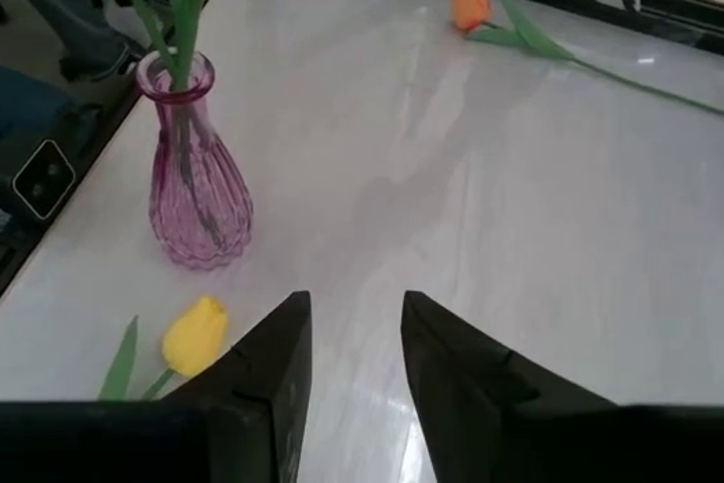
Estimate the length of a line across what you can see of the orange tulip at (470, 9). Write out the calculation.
Real span ≈ 4.1 cm
Endpoints: (451, 9), (490, 9)
Span in pixels = 490 - 451 = 39 px
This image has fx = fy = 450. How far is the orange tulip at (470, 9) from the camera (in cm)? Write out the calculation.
Distance = focal length · real span / span in pixels = 450 · 4.1 / 39 = 47.3 cm
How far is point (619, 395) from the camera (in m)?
0.304
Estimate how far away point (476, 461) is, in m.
0.066
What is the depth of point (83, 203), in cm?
33.4
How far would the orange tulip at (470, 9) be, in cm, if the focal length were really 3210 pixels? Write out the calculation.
Distance = focal length · real span / span in pixels = 3210 · 4.1 / 39 = 337.5 cm
